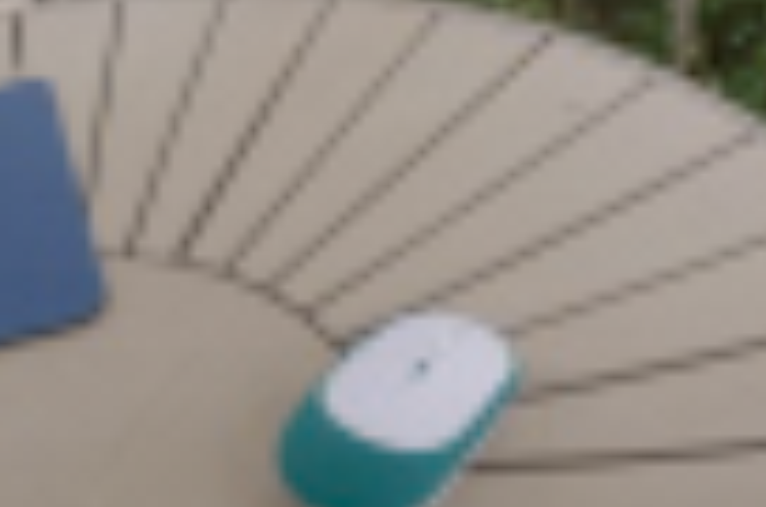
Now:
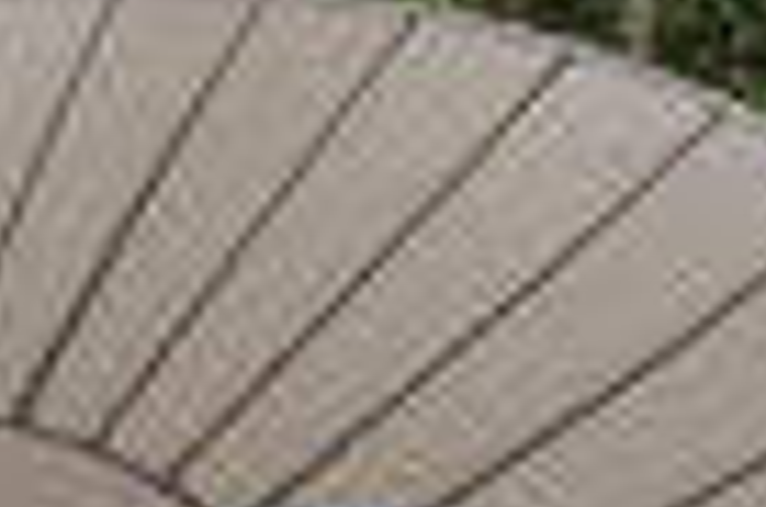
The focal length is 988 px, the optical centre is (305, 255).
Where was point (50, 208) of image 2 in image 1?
[192, 139]
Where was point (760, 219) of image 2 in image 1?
[670, 147]
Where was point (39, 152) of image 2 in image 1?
[181, 103]
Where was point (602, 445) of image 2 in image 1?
[533, 275]
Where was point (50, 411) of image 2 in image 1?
[199, 254]
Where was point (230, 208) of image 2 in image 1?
[310, 138]
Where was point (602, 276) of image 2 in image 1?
[550, 180]
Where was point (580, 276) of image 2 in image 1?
[534, 180]
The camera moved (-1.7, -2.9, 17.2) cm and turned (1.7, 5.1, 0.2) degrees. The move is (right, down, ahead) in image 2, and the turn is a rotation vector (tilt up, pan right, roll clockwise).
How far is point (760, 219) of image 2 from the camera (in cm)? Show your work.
Match in image 1: (670, 147)
Lens distortion: too large to triangulate
Estimated depth ≈ 32.2 cm
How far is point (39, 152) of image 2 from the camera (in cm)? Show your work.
Match in image 1: (181, 103)
Lens distortion: too large to triangulate
Estimated depth ≈ 34.8 cm
